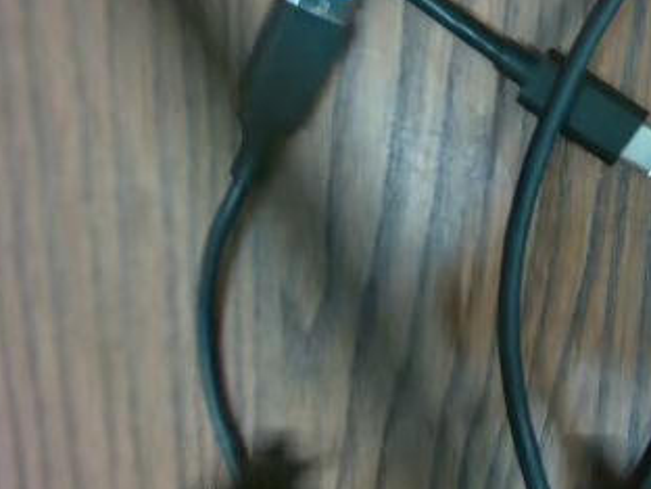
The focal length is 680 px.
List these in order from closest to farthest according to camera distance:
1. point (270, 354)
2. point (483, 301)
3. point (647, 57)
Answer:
point (647, 57) < point (483, 301) < point (270, 354)

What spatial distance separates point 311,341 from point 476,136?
0.060m

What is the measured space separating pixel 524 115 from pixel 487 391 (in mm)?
60

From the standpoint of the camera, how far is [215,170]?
15.7cm

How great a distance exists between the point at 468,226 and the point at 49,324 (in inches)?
4.38

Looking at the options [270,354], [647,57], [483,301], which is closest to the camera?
[647,57]

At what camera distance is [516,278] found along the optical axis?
13.2 cm

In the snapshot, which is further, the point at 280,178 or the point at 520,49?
the point at 280,178

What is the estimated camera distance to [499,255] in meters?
0.137

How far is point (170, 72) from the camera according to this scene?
0.156m

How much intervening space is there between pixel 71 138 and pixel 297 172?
0.057 meters

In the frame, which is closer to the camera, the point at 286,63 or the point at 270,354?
the point at 286,63

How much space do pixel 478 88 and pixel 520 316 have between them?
0.157ft

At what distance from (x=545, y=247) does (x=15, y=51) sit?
0.129 metres

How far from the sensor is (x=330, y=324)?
0.511 feet

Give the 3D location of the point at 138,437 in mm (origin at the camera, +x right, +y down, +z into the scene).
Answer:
(-46, 49, 184)

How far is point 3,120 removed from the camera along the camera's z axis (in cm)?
17.6

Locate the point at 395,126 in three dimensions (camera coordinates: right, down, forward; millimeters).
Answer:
(15, -24, 139)

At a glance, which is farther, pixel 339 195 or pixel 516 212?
pixel 339 195

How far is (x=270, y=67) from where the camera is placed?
14.3 centimetres

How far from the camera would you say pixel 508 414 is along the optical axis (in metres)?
0.140

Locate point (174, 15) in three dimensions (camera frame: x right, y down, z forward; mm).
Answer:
(-32, -50, 152)

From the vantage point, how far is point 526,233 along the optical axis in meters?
0.129
